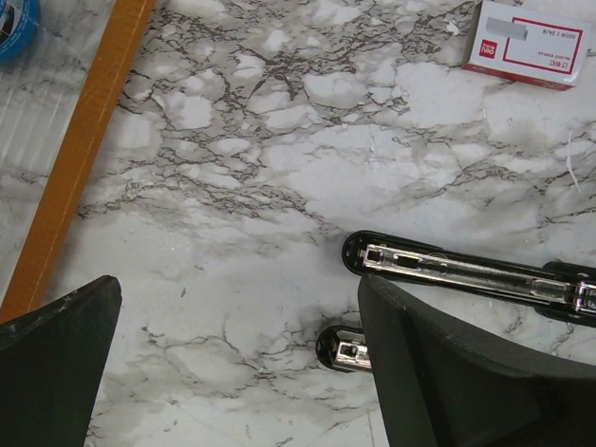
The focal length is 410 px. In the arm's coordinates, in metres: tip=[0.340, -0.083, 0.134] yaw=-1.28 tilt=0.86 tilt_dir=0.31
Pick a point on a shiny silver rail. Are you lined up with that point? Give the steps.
Shiny silver rail: at (472, 275)
Spot straight below the gripper: (251, 259)
Error right in the image ≈ 0.131 m
Error up in the image ≈ -0.007 m
Image right, in the arm's axes = (cos(yaw), sin(yaw)) = (cos(-1.28), sin(-1.28)) = (0.287, -0.958)
Image up, in the arm's axes = (-sin(yaw), cos(yaw)) = (0.958, 0.287)
Move = error right × image right + error up × image up = 0.131 × (0.287, -0.958) + (-0.007) × (0.958, 0.287) = (0.031, -0.128) m
Goal = tip + move = (0.340, -0.083) + (0.031, -0.128) = (0.371, -0.211) m
Length of the move = √(0.031² + (-0.128)²) = 0.132 m
Lined up (within 0.02 m)? 0.132 ≥ 0.02, so no
